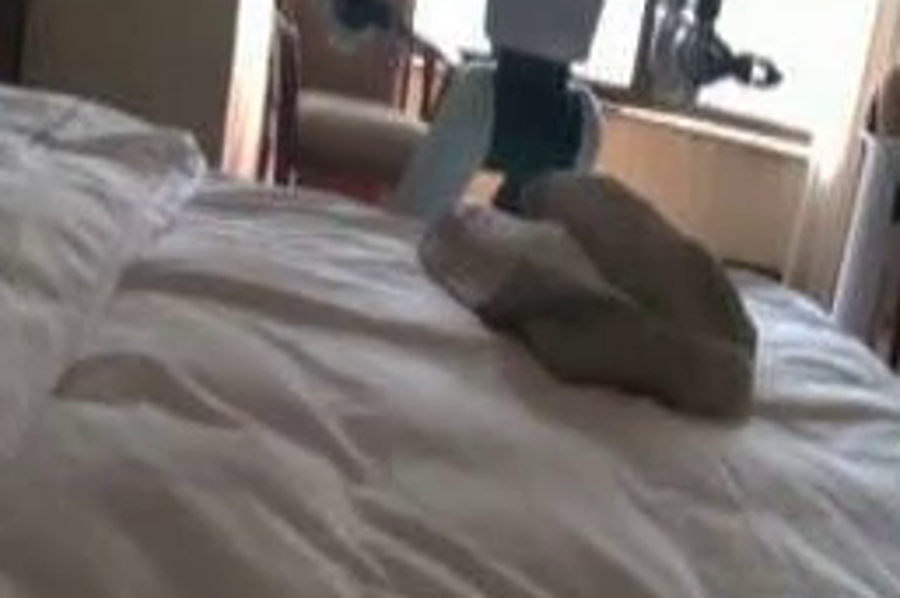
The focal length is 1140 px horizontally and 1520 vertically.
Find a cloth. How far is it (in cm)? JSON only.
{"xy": [621, 305], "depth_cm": 130.6}
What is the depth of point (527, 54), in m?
1.972
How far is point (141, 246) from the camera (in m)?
1.313
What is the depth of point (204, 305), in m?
1.215
